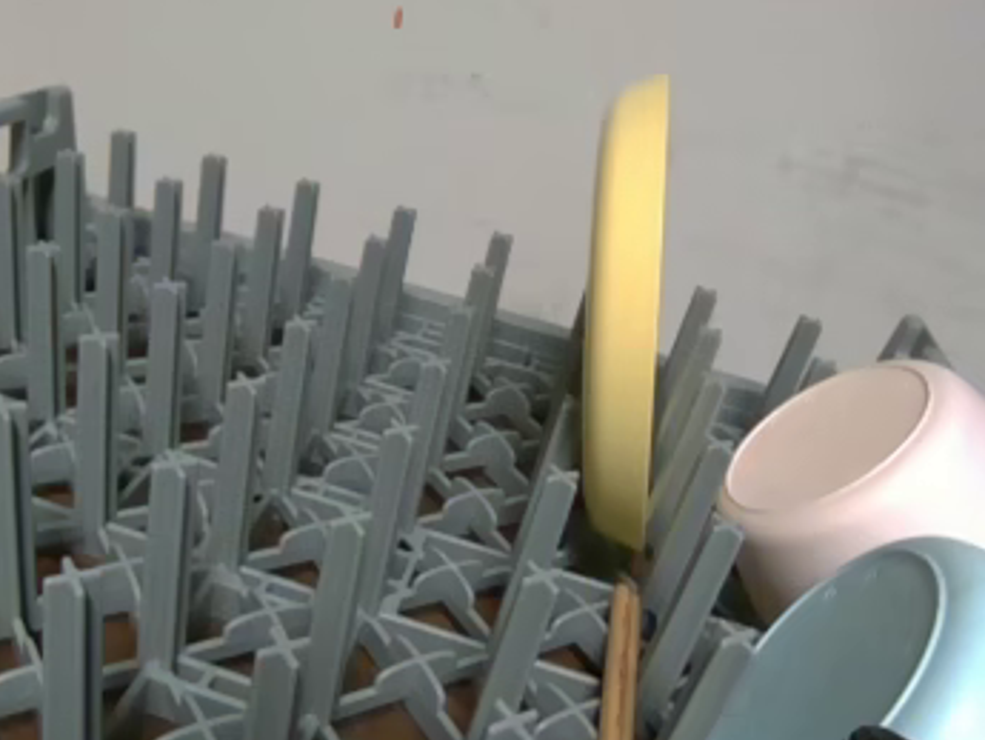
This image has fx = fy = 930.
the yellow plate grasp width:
0.8 inches
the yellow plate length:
6.0 inches
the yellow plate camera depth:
11.4 inches
